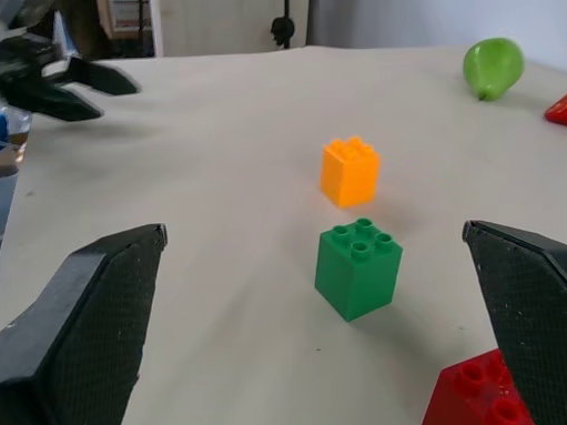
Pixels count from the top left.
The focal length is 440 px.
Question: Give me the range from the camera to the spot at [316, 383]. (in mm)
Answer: about 202 millimetres

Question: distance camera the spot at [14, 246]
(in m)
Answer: about 0.282 metres

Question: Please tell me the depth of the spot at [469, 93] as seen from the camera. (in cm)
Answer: about 59.6 centimetres

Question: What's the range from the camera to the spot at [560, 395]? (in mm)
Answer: about 68 millimetres

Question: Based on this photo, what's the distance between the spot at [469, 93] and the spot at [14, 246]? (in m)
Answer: about 0.566 metres

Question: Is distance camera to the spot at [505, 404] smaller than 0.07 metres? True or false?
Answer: false

